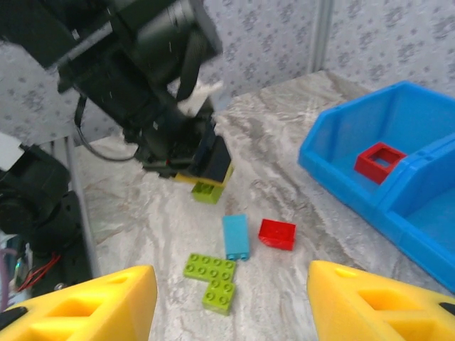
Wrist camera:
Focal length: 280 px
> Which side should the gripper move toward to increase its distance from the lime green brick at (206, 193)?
right
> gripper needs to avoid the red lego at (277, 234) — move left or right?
left
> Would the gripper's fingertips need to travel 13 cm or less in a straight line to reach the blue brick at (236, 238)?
no
